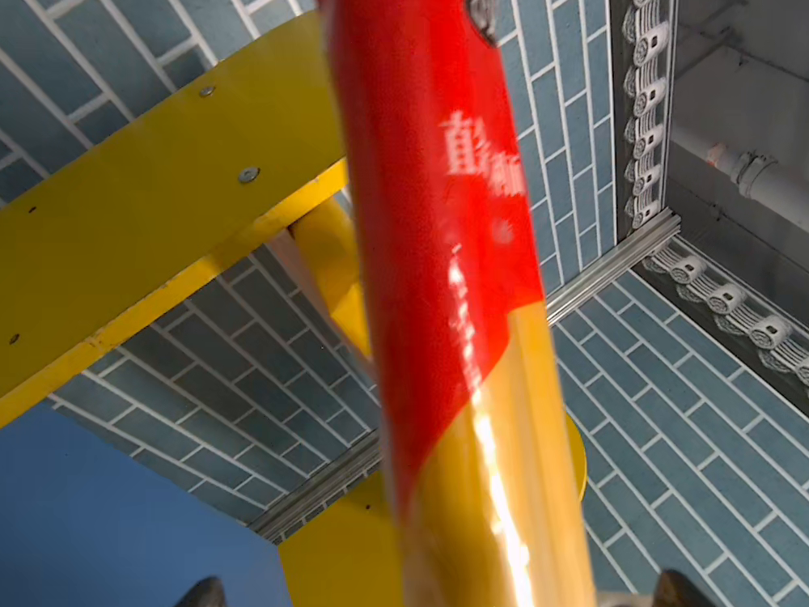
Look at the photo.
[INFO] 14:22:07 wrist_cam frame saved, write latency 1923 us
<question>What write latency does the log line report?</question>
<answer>The log line reports a write latency of 1923 us.</answer>
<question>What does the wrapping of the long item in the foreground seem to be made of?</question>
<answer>It seems to be made of glossy plastic.</answer>
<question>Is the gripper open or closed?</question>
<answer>The gripper looks open, as its two dark tips are far apart at the bottom edge.</answer>
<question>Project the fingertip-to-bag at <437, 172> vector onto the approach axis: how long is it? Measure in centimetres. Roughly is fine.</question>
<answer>~5cm</answer>
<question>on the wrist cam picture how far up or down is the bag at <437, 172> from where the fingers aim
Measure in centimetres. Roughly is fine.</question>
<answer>up: 5cm</answer>
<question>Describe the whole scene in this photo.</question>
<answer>A shiny, long package stands close to the camera, red with white Chinese characters toward the top and yellow lower down. Behind it are yellow boards and a flat blue surface, against walls with a blue-grey brick pattern and white lines. A decorative border runs along the top of the walls, with a grey ceiling and a pale pipe above.</answer>
